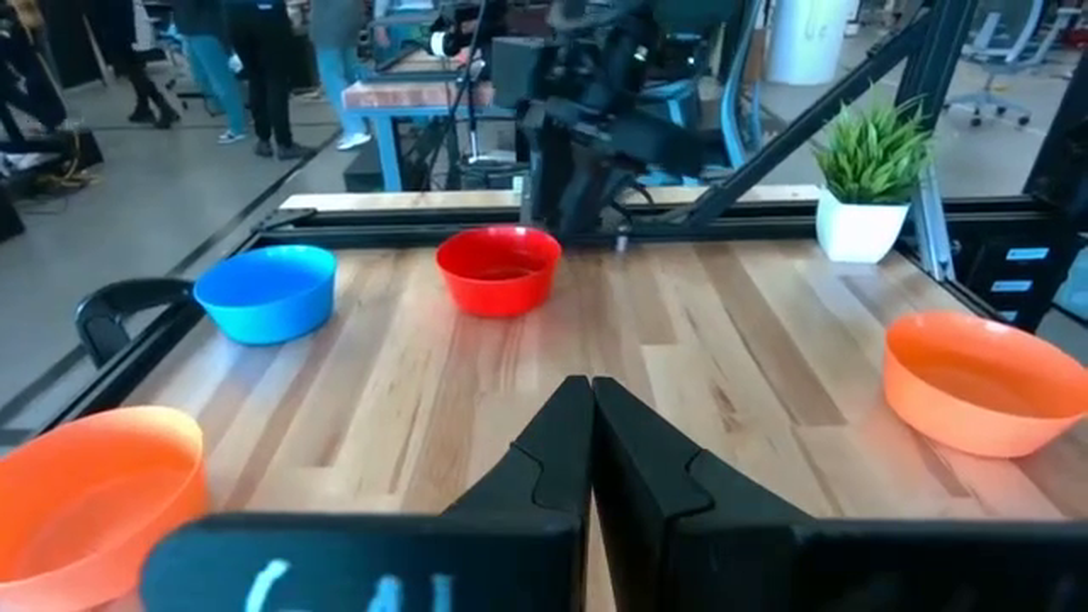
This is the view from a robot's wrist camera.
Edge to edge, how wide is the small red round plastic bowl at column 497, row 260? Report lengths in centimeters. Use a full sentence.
In reality, the small red round plastic bowl at column 497, row 260 is 11.1 centimeters wide.

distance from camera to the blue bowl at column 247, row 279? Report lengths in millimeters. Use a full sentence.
The blue bowl at column 247, row 279 lies at roughly 519 millimeters from the camera.

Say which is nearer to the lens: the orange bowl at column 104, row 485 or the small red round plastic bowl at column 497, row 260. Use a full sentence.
Comparing the orange bowl at column 104, row 485 and the small red round plastic bowl at column 497, row 260, the smaller distance from the camera belongs to the orange bowl.

